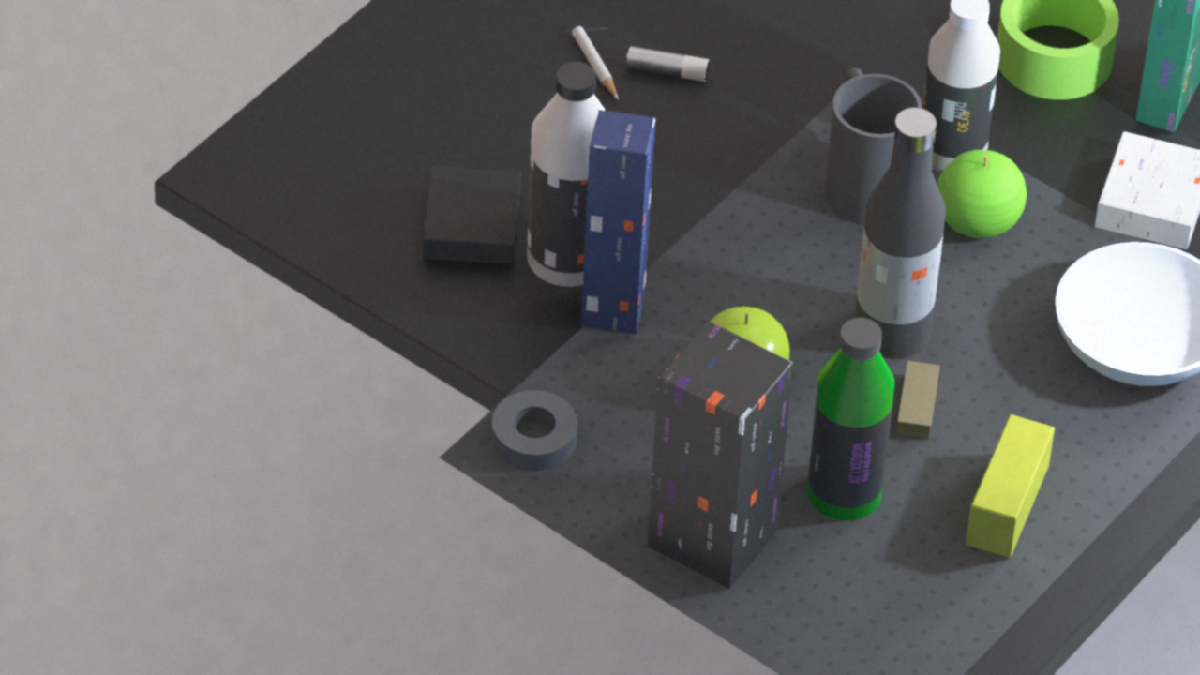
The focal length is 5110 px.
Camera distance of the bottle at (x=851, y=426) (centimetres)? 377 centimetres
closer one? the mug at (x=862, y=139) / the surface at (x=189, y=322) the mug at (x=862, y=139)
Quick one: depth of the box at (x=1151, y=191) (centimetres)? 405 centimetres
